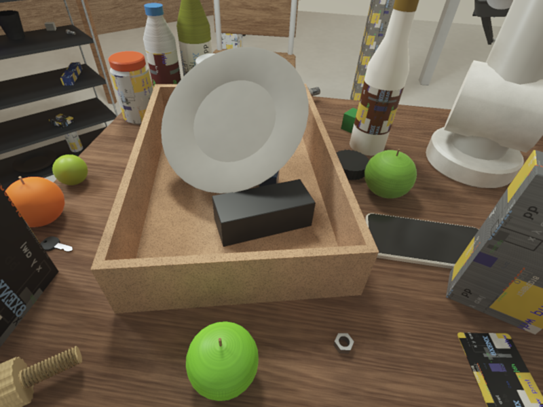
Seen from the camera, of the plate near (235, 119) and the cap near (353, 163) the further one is the cap.
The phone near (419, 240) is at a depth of 418 mm.
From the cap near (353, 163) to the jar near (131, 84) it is 387 mm.
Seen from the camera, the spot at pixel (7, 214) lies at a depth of 296 mm.
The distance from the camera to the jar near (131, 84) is 553 mm.
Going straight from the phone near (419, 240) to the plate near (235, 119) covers 285 mm.
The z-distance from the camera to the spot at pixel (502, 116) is 451 mm.
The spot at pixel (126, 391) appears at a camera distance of 287 mm.
